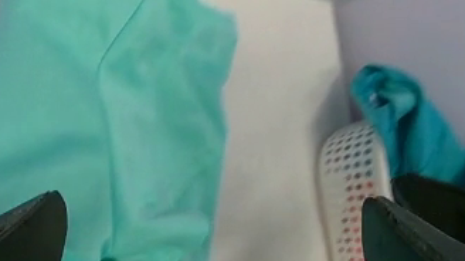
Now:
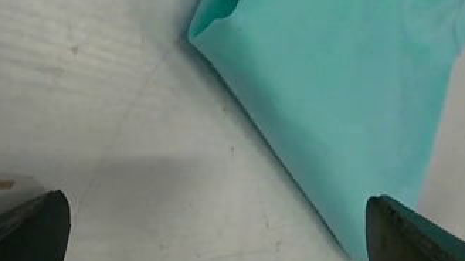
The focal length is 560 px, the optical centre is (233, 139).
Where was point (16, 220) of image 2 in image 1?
on the gripper
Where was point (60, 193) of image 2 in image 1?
on the gripper
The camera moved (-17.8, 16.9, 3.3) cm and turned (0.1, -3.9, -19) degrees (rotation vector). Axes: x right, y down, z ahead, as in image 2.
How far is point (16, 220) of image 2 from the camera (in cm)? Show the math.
Match in image 1: it moves with the camera, so can't triangulate
Estimated depth ≈ 11.9 cm
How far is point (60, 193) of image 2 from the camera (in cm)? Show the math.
Match in image 1: it moves with the camera, so can't triangulate
Estimated depth ≈ 14.8 cm
